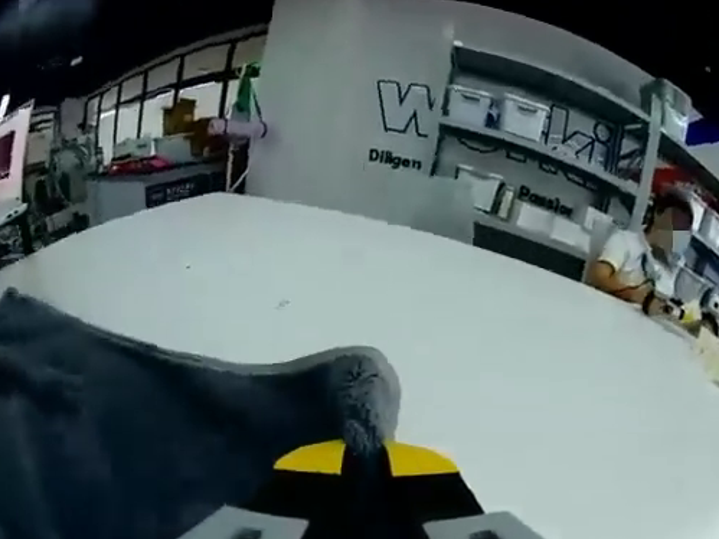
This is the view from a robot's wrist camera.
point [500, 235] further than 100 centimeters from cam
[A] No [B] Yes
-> B
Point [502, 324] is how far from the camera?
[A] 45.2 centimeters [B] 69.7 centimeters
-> A
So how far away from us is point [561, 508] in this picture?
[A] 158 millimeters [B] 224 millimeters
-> A
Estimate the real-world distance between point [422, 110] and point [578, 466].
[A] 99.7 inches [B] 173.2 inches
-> A
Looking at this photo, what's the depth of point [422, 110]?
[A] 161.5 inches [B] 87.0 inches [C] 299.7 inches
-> B
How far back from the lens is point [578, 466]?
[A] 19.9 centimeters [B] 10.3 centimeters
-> A
